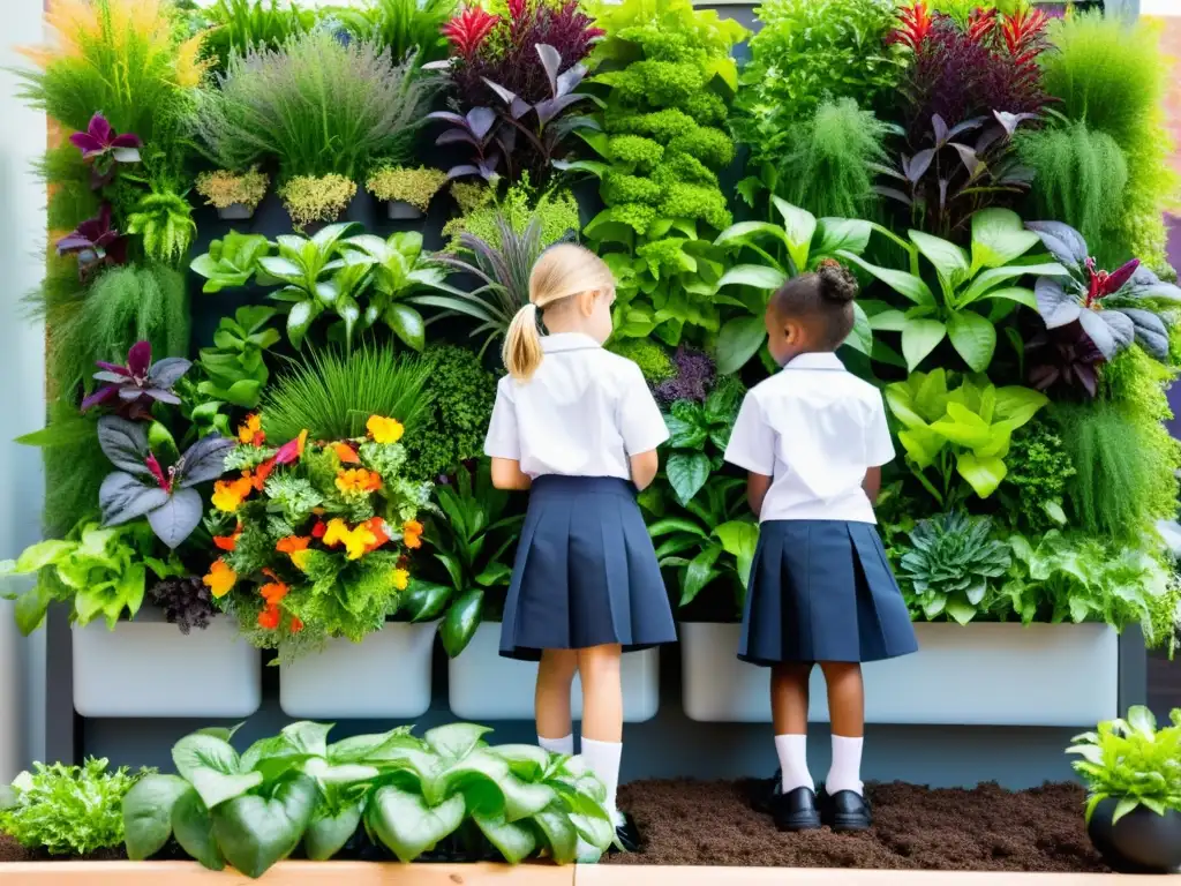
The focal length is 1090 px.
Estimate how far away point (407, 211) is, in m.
3.260
